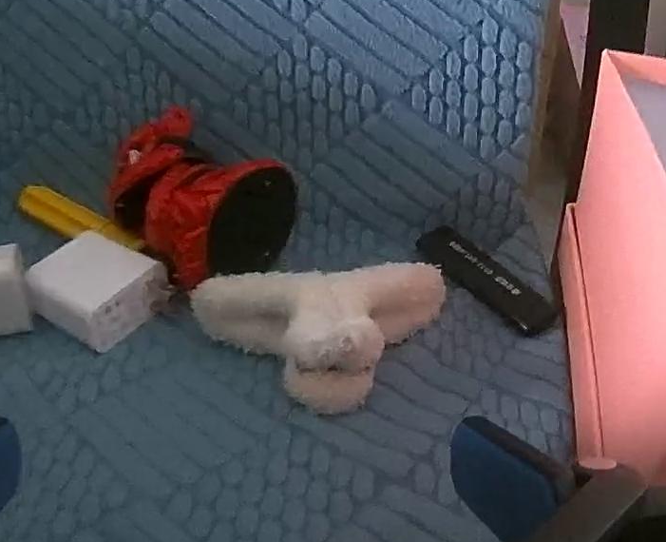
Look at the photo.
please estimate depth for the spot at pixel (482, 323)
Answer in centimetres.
It's roughly 33.7 centimetres from the lens.

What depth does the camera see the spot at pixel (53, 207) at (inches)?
Roughly 14.5 inches from the viewpoint.

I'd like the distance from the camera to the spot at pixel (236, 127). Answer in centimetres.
It's 36.4 centimetres away.

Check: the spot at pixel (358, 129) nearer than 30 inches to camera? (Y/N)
Y.

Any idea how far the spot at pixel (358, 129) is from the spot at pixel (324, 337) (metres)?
Best guess: 0.124 metres.

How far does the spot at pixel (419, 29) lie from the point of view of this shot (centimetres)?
32.1 centimetres or so.

